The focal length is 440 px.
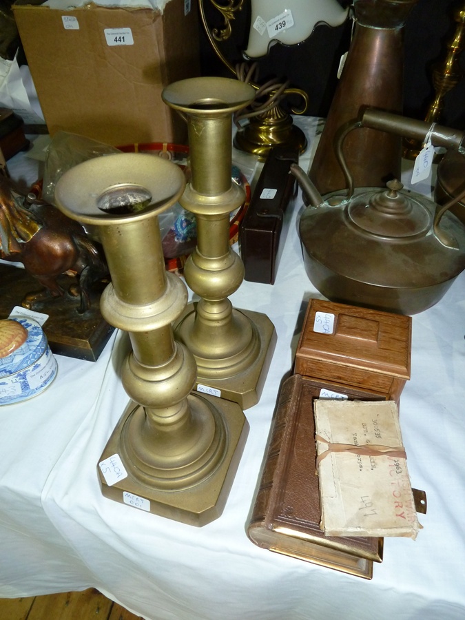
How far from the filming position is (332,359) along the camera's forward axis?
62 centimetres

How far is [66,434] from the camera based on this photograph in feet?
2.22

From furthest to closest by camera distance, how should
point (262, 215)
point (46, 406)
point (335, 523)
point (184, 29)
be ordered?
point (184, 29) > point (262, 215) > point (46, 406) > point (335, 523)

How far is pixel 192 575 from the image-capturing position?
615 millimetres

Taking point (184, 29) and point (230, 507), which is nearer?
point (230, 507)

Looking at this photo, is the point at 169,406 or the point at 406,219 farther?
the point at 406,219

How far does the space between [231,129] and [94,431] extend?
48 centimetres

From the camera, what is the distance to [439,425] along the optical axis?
0.69m

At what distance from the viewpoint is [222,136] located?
0.50m

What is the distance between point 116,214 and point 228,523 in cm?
44

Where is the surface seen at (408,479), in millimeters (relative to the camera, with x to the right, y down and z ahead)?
(211, 204, 526)

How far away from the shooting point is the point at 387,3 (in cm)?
72

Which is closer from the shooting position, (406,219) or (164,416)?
(164,416)

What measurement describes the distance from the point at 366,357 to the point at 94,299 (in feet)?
1.57

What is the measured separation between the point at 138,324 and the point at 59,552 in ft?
1.84

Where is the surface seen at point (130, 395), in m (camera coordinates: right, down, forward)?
(-0.11, 0.09, 0.49)

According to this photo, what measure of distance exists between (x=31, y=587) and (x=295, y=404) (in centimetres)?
71

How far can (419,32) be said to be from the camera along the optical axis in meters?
1.19

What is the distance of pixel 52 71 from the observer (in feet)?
3.53

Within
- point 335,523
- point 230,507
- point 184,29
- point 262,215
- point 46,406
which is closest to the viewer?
point 335,523

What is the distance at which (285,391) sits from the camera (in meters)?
0.65

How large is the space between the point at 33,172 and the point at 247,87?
2.90 ft

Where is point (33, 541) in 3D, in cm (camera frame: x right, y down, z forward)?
(-33, 39, 73)
